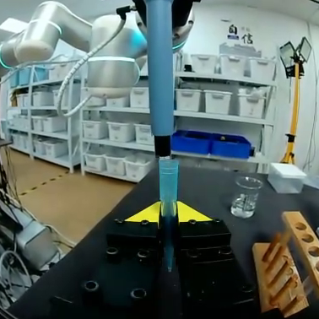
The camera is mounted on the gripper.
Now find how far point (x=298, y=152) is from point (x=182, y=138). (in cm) approximately 170.0 centimeters
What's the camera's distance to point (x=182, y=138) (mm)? approximately 1791 millimeters
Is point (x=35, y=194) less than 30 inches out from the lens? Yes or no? no
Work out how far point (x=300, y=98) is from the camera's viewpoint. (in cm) approximately 172.9 centimeters
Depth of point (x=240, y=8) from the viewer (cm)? approximately 163.0 centimeters
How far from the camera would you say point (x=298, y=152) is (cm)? approximately 192.9 centimeters
